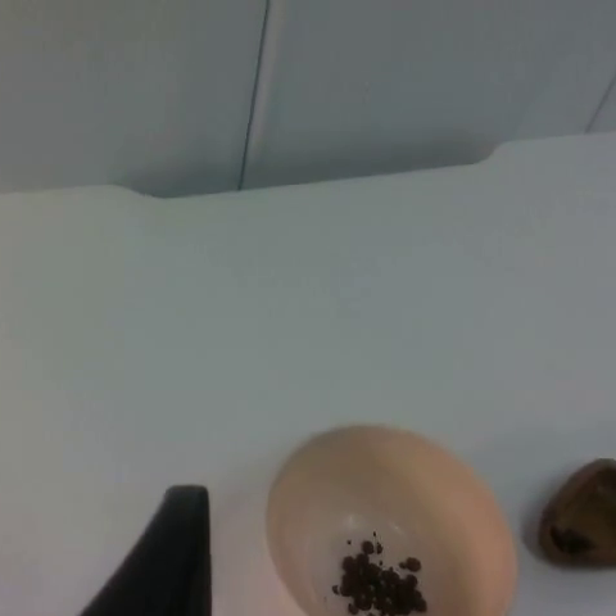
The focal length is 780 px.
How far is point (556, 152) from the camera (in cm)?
84.3
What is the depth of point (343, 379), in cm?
60.8
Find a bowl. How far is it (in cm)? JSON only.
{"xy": [359, 484], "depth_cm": 51.8}
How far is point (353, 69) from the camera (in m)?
0.714
